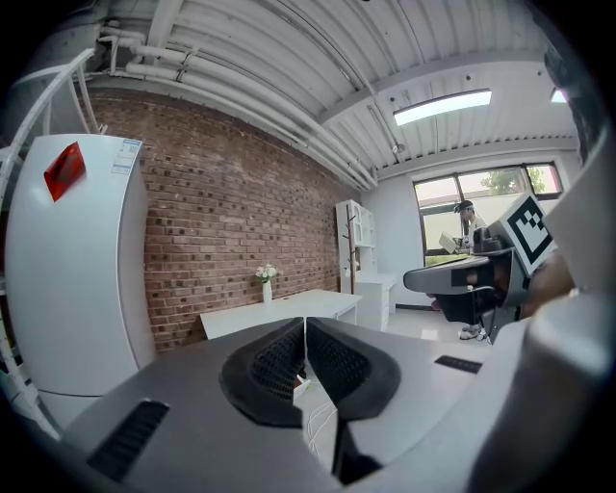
### Tell me the distance from the camera to point column 363, row 352. I need it in meters.
Approx. 0.06 meters

### Report the depth value at point column 397, row 194. I need it in meters.
Approx. 2.72 meters

### Need depth of point column 280, row 118 from the camera. I need it in meters.
Approx. 1.20 meters

### need distance point column 363, row 352 to point column 287, row 221
I need it in meters.
Approx. 1.52 meters

### How much distance separates the camera from point column 287, row 221, in meters?
Approx. 1.53 meters

### Now find how far point column 280, row 118 is from point column 207, row 131. I need it in meters.
Approx. 0.73 meters

### In this image, is point column 261, row 156 over 2 meters away from the camera? Reply YES or NO.
NO

